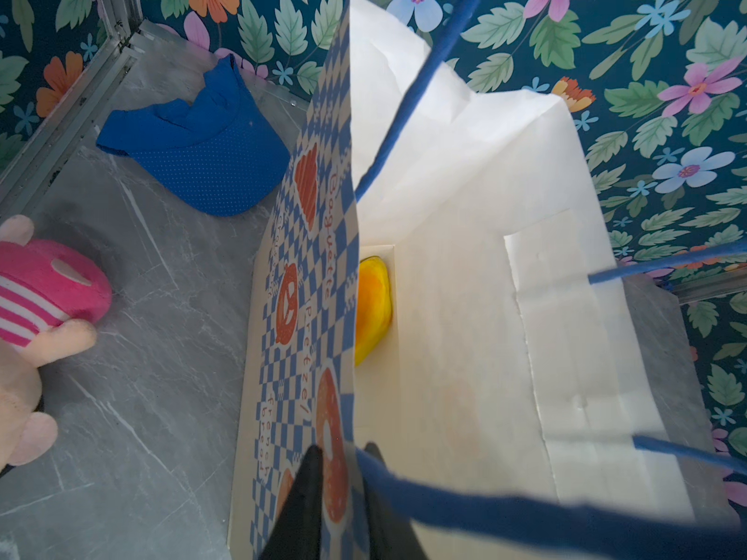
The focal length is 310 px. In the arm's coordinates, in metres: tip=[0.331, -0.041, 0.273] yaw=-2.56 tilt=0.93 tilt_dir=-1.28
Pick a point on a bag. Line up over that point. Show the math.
Bag: pixel (491, 388)
Where the gripper would land: (341, 463)
Gap right in the picture: about 0.129 m
Gap up in the picture: about 0.031 m
Picture right, in the arm's axes = (cos(yaw), sin(yaw)) = (cos(-2.56), sin(-2.56)) = (-0.836, -0.549)
Picture up, in the arm's axes = (-sin(yaw), cos(yaw)) = (0.549, -0.836)
Move = gap right * picture right + gap up * picture up = 0.129 * (-0.836, -0.549) + 0.031 * (0.549, -0.836) = (-0.091, -0.097) m
Goal = tip + move = (0.331, -0.041) + (-0.091, -0.097) = (0.240, -0.138) m
Distance to move = sqrt((-0.091)^2 + (-0.097)^2) = 0.133 m
Already lined up (within 0.02 m)? 0.133 >= 0.02, so no
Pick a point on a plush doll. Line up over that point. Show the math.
Plush doll: pixel (18, 313)
Where the gripper would land: (341, 463)
Gap right in the picture: about -0.180 m
Gap up in the picture: about 0.083 m
Picture right, in the arm's axes = (cos(yaw), sin(yaw)) = (cos(-2.56), sin(-2.56)) = (-0.836, -0.549)
Picture up, in the arm's axes = (-sin(yaw), cos(yaw)) = (0.549, -0.836)
Move = gap right * picture right + gap up * picture up = -0.180 * (-0.836, -0.549) + 0.083 * (0.549, -0.836) = (0.196, 0.029) m
Goal = tip + move = (0.331, -0.041) + (0.196, 0.029) = (0.527, -0.012) m
Distance to move = sqrt(0.196^2 + 0.029^2) = 0.198 m
Already lined up (within 0.02 m)? 0.198 >= 0.02, so no
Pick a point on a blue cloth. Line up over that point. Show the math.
Blue cloth: pixel (208, 146)
Where the gripper would land: (341, 463)
Gap right in the picture: about -0.082 m
Gap up in the picture: about 0.287 m
Picture right, in the arm's axes = (cos(yaw), sin(yaw)) = (cos(-2.56), sin(-2.56)) = (-0.836, -0.549)
Picture up, in the arm's axes = (-sin(yaw), cos(yaw)) = (0.549, -0.836)
Move = gap right * picture right + gap up * picture up = -0.082 * (-0.836, -0.549) + 0.287 * (0.549, -0.836) = (0.226, -0.195) m
Goal = tip + move = (0.331, -0.041) + (0.226, -0.195) = (0.557, -0.236) m
Distance to move = sqrt(0.226^2 + (-0.195)^2) = 0.298 m
Already lined up (within 0.02 m)? 0.298 >= 0.02, so no
